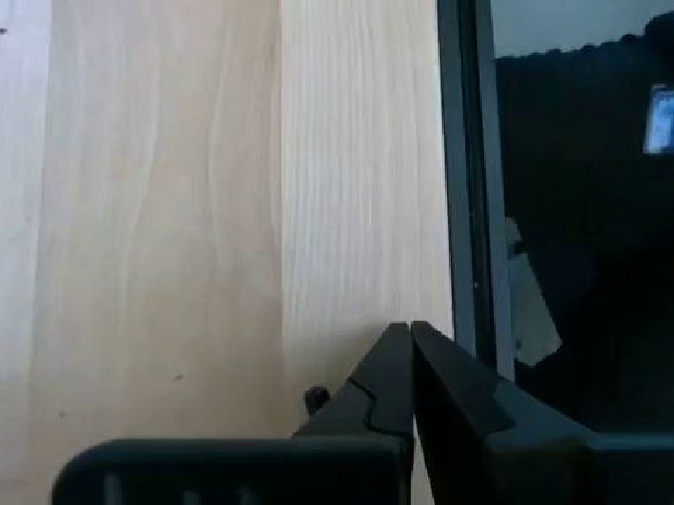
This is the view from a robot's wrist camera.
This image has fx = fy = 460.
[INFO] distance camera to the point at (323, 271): 10.3 centimetres
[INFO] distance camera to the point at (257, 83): 10.3 centimetres
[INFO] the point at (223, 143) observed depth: 9.9 centimetres
